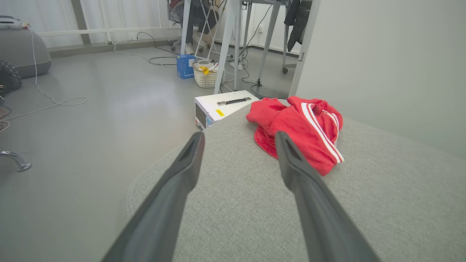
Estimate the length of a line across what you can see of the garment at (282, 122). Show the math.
True span ≈ 15.7 cm
Edges: (250, 110), (336, 142)
Apparent span = √((336 - 250)² + (142 - 110)²) = 92 px
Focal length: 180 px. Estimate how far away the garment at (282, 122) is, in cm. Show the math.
Depth = focal length × true span / apparent span = 180 × 15.7 / 92 = 30.7 cm
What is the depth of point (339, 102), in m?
0.637
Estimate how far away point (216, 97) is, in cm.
87.9
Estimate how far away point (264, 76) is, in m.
1.720
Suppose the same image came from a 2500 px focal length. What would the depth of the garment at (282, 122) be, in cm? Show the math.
Depth = focal length × true span / apparent span = 2500 × 15.7 / 92 = 426.6 cm
